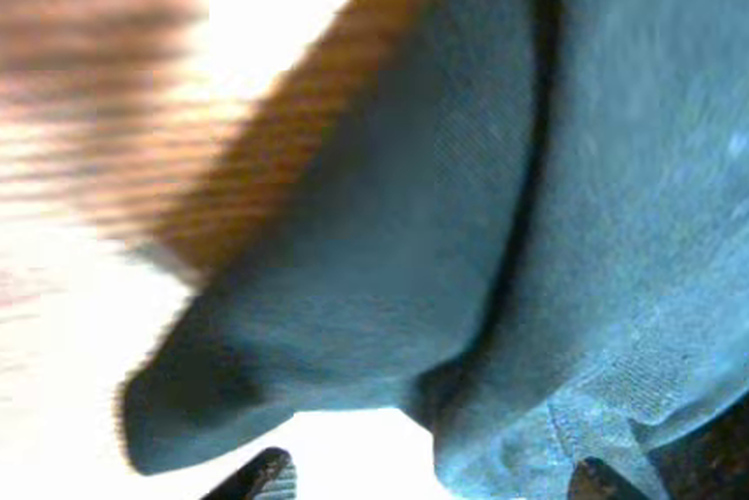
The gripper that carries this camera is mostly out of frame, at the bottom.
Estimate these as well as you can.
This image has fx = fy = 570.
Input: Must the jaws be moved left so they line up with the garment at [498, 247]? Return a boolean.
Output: False
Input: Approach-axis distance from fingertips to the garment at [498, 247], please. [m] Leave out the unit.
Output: 0.062
